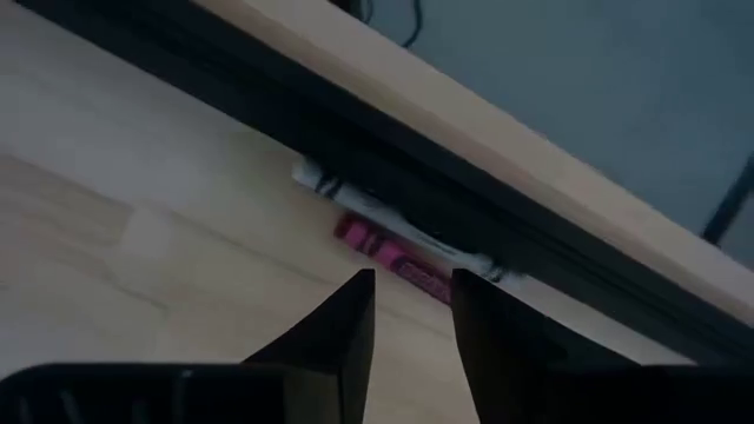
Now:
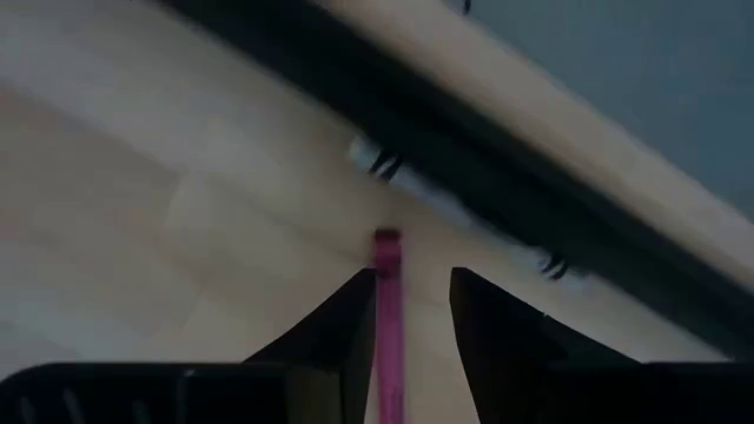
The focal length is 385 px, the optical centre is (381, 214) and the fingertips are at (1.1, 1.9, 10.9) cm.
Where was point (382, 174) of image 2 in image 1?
[325, 194]
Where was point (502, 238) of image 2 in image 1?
[444, 247]
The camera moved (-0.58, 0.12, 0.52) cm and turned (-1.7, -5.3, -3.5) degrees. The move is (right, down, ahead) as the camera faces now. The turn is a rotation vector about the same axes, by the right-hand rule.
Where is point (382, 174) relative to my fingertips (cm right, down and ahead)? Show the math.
In image 1: (325, 194)
Lens distortion: small
Corrected for the turn = (325, 194) rotated by (1.7, 5.3, 3.5) degrees = (363, 180)
Disparity in x = 363 - 382 = -19 px
Pixels from centre = 363 - 381 = -18 px
Depth = (focal length × move right - pixels from centre × move ahead) / disparity = (385 × (-0.58) - (-18) × 0.52) / (-19) = (-223.3 - (-9.36)) / (-19) = -213.94 / (-19) = 11.3 cm
Right of the camera = (x - centre x) × depth / focal length = (382 - 381) × 11.3 / 385 = 0.0 cm
Down from the camera = (y - centre y) × depth / focal length = (174 - 214) × 11.3 / 385 = -1.2 cm
From the fingertips = (right, down, depth) - fingertips = (0.0, -1.2, 11.3) - (1.1, 1.9, 10.9) = (-1.1, -3.1, 0.4) cm
Between the fingers? no
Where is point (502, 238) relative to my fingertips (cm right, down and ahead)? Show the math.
In image 1: (444, 247)
Lens distortion: small
Corrected for the turn = (444, 247) rotated by (1.7, 5.3, 3.5) degrees = (479, 241)
Disparity in x = 479 - 502 = -23 px
Pixels from centre = 479 - 381 = 98 px
Depth = (focal length × move right - pixels from centre × move ahead) / disparity = (385 × (-0.58) - 98 × 0.52) / (-23) = (-223.3 - 50.96) / (-23) = -274.26 / (-23) = 11.9 cm
Right of the camera = (x - centre x) × depth / focal length = (502 - 381) × 11.9 / 385 = 3.7 cm
Down from the camera = (y - centre y) × depth / focal length = (238 - 214) × 11.9 / 385 = 0.7 cm
From the fingertips = (right, down, depth) - fingertips = (3.7, 0.7, 11.9) - (1.1, 1.9, 10.9) = (2.6, -1.2, 1.0) cm
Between the fingers? maybe
